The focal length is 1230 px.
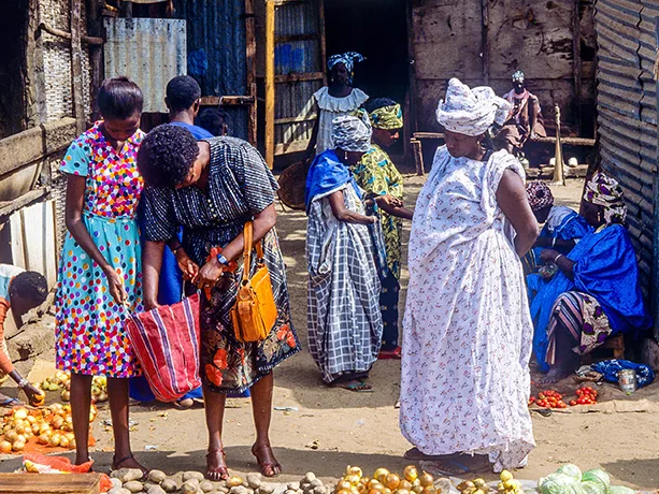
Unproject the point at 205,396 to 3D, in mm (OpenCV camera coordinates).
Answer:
(-582, 710, 5898)

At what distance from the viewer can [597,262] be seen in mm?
7986

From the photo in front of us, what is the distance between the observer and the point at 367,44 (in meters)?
18.0

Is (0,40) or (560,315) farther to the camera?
(0,40)

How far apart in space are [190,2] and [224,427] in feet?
23.2

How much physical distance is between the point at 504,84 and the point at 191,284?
10629 mm

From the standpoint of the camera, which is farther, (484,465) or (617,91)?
(617,91)

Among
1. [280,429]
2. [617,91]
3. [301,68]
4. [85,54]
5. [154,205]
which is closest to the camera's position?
[154,205]

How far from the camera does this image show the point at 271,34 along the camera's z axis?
44.3 feet

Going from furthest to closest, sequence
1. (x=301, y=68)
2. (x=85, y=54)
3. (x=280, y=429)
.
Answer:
(x=301, y=68) > (x=85, y=54) > (x=280, y=429)

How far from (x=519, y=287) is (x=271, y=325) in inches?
47.9

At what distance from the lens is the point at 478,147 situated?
19.2ft

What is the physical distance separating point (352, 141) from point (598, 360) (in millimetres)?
2300

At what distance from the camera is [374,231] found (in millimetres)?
8165

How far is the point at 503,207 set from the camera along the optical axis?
5.79 m

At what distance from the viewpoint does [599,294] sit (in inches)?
315

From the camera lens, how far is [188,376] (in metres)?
5.54

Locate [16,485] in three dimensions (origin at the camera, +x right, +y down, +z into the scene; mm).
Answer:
(-1195, 916, 4838)

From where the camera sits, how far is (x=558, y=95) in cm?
1563

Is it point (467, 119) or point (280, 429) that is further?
point (280, 429)

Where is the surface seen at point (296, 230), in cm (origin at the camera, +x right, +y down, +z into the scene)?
(-34, -17, 1267)

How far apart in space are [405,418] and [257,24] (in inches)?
328

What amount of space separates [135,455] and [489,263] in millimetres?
2174
